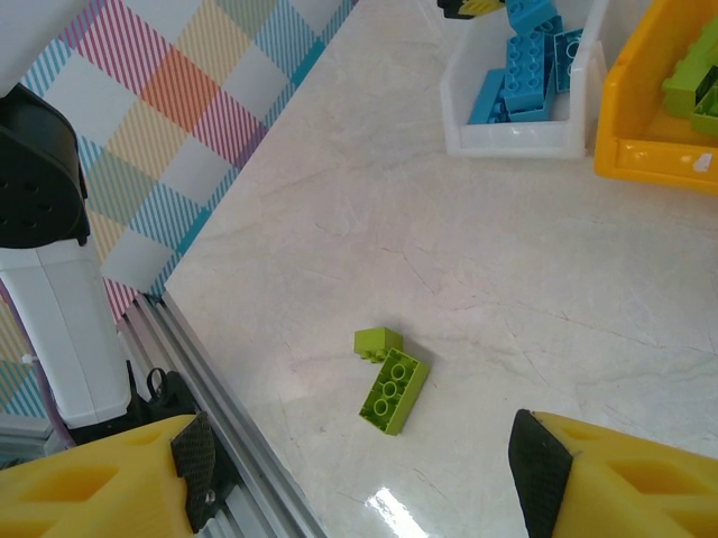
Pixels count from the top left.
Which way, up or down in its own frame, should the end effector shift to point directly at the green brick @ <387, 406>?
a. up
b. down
b. down
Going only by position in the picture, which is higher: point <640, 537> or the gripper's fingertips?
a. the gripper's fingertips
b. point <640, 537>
a. the gripper's fingertips
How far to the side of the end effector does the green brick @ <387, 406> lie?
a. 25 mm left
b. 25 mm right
b. 25 mm right
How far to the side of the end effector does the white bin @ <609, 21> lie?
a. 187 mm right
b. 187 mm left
a. 187 mm right
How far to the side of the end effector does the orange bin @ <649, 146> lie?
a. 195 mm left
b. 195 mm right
b. 195 mm right
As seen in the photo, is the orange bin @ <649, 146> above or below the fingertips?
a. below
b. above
b. above
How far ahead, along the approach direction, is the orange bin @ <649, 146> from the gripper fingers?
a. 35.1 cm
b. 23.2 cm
b. 23.2 cm
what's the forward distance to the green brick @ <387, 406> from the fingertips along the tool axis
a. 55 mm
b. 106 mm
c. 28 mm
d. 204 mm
d. 204 mm
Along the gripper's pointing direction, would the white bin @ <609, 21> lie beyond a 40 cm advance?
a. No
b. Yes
a. No
